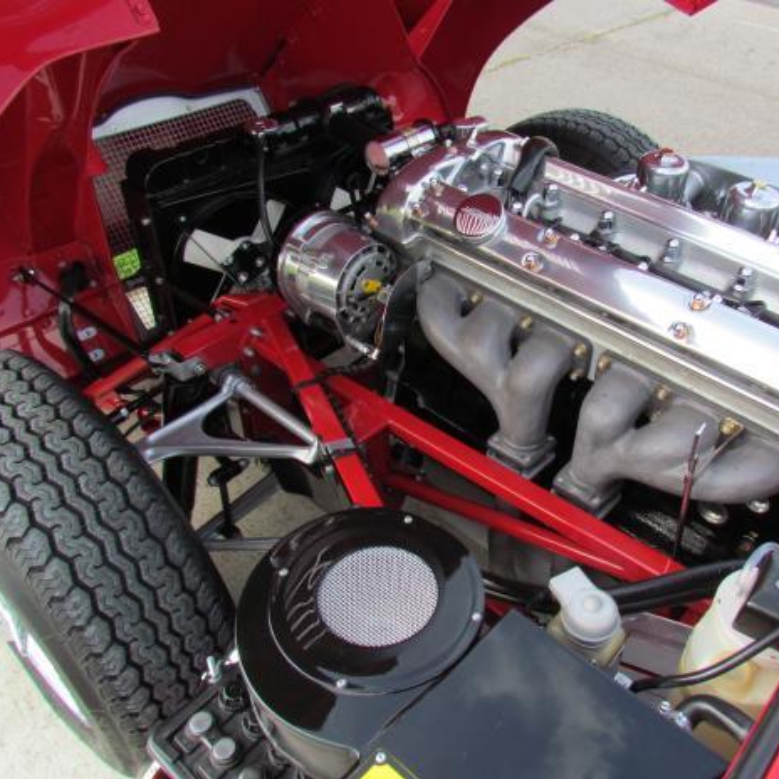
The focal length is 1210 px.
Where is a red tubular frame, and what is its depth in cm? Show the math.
Position in the image: (388, 420)
Edge pixels: (182, 329), (665, 571)
Span in the image = sqrt((665 - 182)**2 + (571 - 329)**2) = 540 px
Real span ~ 63.0 cm
Distance = focal length * real span / span in the image = 1210 * 63.0 / 540 = 141.2 cm
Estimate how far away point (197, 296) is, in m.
1.644
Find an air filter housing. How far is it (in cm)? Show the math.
Position in the image: (351, 630)
Edge pixels: (271, 737), (432, 526)
Span in the image = sqrt((432 - 271)**2 + (737 - 526)**2) = 265 px
Real span ~ 21.6 cm
Distance = focal length * real span / span in the image = 1210 * 21.6 / 265 = 98.6 cm
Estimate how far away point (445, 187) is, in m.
1.414
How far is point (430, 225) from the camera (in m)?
1.398
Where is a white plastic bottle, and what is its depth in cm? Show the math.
Position in the image: (726, 643)
Edge pixels: (724, 756), (758, 548)
Span in the image = sqrt((758 - 724)**2 + (756 - 548)**2) = 211 px
Real span ~ 17.7 cm
Distance = focal length * real span / span in the image = 1210 * 17.7 / 211 = 101.5 cm
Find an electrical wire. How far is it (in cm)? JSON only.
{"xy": [729, 658], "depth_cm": 97.3}
